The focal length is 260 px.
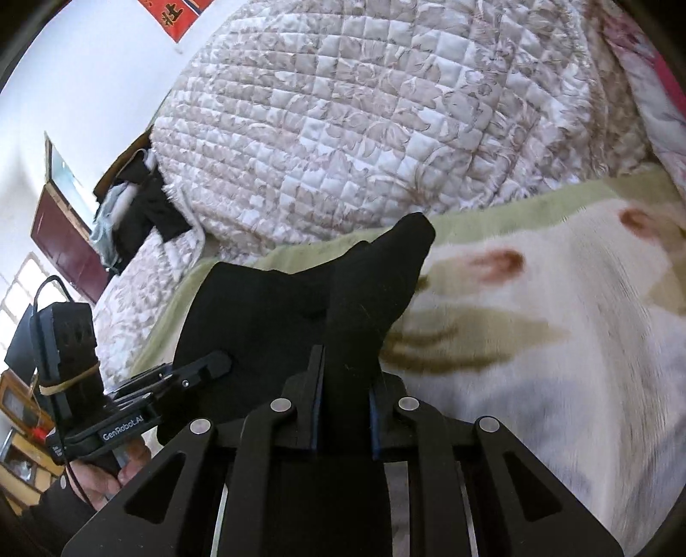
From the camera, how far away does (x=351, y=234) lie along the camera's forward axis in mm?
374

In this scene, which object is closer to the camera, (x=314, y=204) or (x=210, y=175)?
(x=314, y=204)

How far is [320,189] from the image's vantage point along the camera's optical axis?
0.382 m

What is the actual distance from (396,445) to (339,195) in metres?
0.361

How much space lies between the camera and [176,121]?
0.409 m

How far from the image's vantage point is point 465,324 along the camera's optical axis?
191 millimetres

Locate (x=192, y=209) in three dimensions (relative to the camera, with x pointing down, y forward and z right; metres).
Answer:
(-0.170, 0.492, -0.324)

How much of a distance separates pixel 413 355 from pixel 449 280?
0.077 meters

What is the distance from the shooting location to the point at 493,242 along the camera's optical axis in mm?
237

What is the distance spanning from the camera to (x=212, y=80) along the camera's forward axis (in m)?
0.328

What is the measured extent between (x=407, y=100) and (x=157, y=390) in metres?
0.373

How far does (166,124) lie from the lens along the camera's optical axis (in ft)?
1.390

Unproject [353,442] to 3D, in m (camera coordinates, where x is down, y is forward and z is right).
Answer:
(0.057, 0.085, 0.004)

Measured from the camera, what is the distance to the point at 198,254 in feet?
1.741

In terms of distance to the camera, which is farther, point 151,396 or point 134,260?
point 134,260

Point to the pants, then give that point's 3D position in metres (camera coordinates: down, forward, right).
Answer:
(363, 291), at (0.002, 0.131, 0.011)

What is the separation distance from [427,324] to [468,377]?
0.062 metres

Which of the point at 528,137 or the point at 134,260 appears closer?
the point at 528,137
